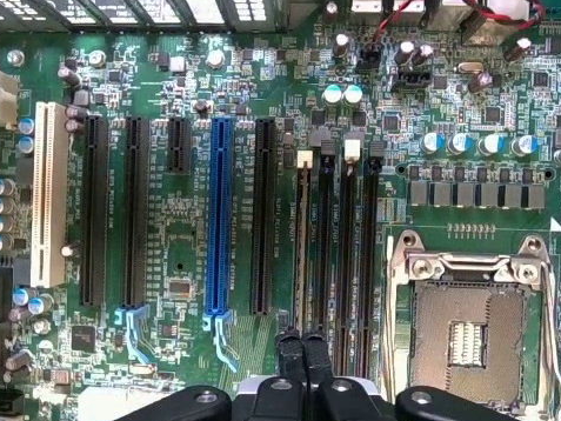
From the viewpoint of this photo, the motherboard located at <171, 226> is 221 mm away.
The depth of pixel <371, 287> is 213 mm.
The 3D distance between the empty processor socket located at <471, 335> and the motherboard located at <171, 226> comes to 149 mm.
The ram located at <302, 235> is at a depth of 215 mm.
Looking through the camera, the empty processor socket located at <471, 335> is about 214 mm away.
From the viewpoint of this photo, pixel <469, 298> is 213 mm away.
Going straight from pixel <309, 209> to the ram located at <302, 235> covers 13 mm.
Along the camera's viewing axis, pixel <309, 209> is 217 mm out.
